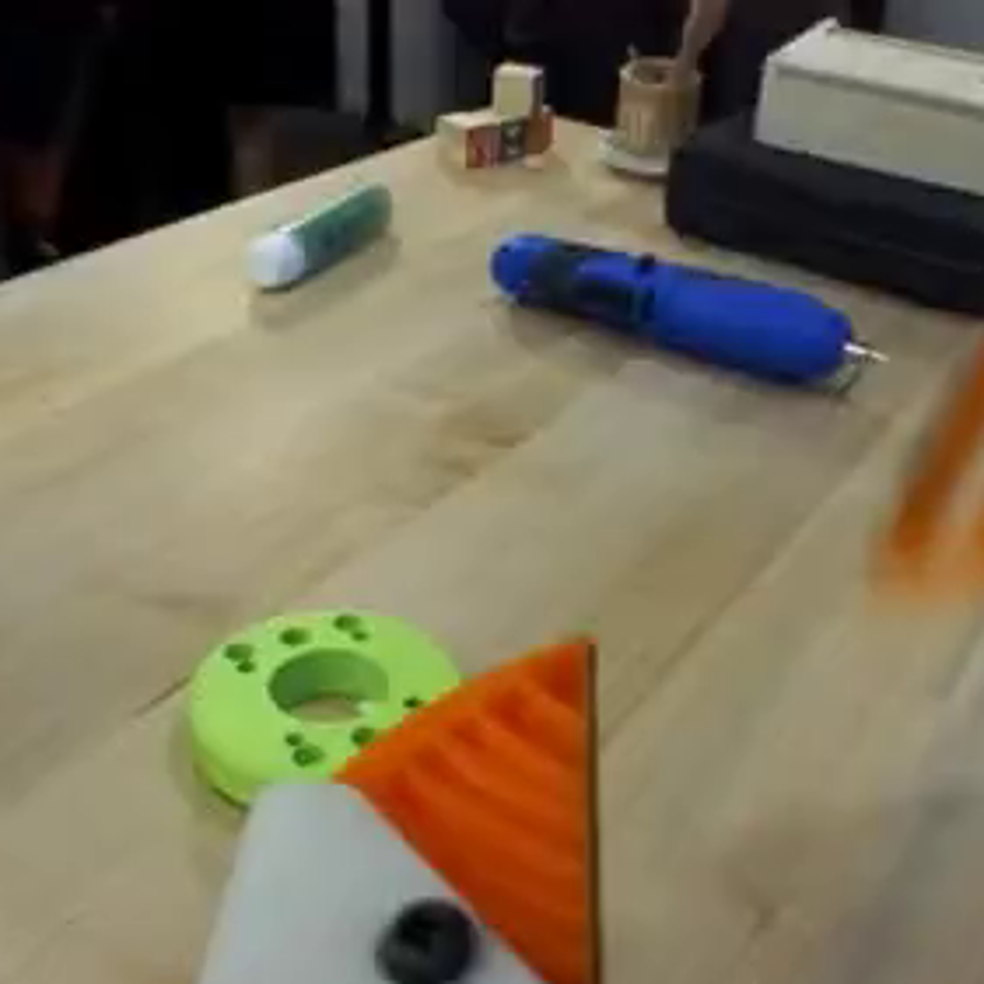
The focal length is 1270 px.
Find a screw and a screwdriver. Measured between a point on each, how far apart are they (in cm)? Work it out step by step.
Screw: at (432, 940), depth ~ 12.5 cm
Screwdriver: at (751, 327), depth ~ 65.8 cm
Gap across the image ~ 21.6 cm
Depth gap = 65.8 - 12.5 = 53.3 cm
Straight-line distance = sqrt(gap across the image**2 + depth gap**2) = sqrt(21.6**2 + 53.3**2) = 57.5 cm
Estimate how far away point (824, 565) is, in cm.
53.9
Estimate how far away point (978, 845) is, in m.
0.410
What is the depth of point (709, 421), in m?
0.635
